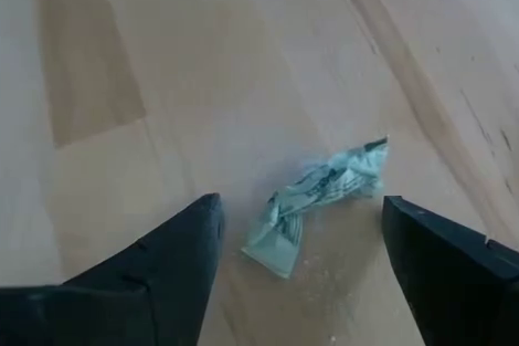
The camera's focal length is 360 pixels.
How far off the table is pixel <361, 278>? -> It's 0.0 cm up.
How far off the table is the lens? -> It's 10.7 cm up.
